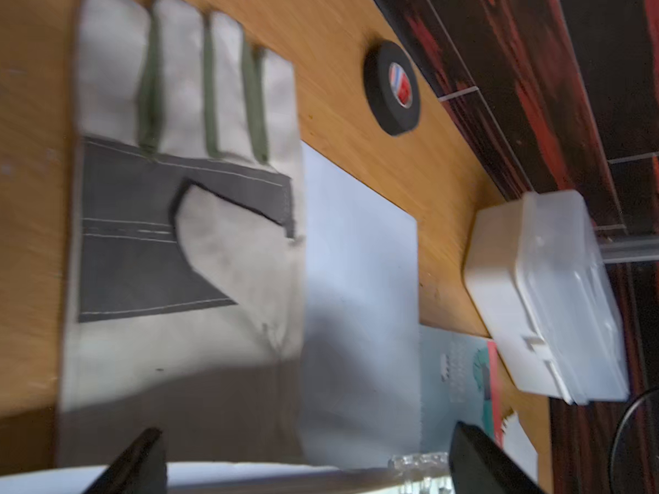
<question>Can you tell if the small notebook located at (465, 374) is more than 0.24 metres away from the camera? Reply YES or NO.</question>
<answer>YES</answer>
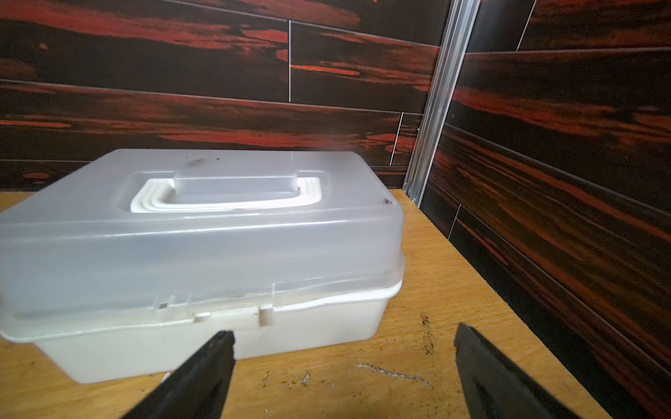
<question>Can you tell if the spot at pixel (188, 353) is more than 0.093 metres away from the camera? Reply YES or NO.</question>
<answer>YES</answer>
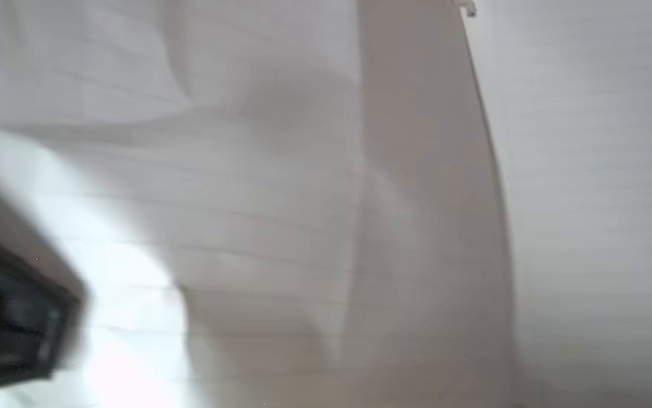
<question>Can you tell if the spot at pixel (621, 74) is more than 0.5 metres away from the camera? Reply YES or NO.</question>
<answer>NO</answer>
